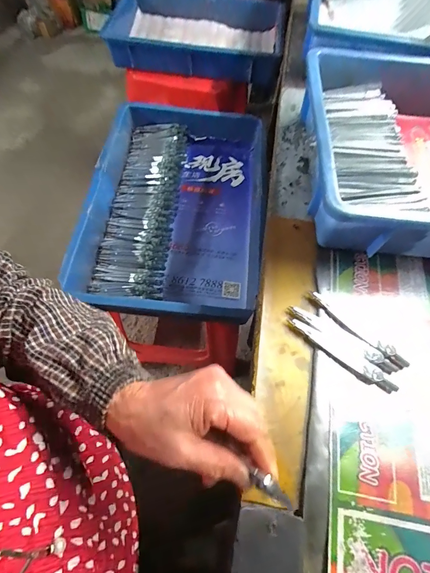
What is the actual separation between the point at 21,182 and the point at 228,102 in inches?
40.68

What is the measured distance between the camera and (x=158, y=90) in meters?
0.812

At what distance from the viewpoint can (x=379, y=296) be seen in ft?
1.108

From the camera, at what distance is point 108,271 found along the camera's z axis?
0.508 metres

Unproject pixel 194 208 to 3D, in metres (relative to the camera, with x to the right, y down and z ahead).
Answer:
(-0.040, -0.148, 0.599)

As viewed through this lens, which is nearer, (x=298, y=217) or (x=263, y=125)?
(x=298, y=217)

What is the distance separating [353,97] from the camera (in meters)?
0.432

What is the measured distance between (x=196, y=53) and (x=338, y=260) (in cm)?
66.5

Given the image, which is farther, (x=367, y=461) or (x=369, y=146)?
(x=369, y=146)

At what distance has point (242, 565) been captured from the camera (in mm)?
225

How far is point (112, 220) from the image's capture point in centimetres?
55.6

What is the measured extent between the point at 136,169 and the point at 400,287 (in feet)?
1.601

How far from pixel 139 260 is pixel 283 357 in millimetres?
293

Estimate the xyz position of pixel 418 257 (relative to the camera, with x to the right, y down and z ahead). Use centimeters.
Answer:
(22.9, -3.3, 35.7)

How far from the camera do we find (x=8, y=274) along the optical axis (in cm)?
30.8

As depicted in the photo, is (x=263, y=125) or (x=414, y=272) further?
(x=263, y=125)

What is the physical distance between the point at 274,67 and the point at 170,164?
1.574 feet

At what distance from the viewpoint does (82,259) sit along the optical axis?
1.596 feet

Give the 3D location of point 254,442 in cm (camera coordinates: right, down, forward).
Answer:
(2.6, 10.4, 21.1)

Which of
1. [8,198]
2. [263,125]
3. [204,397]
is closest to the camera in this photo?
[204,397]

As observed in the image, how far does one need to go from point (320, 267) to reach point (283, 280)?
45 mm

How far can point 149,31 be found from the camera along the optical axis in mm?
791

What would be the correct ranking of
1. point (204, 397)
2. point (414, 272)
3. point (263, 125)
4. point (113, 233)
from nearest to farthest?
point (204, 397)
point (414, 272)
point (113, 233)
point (263, 125)
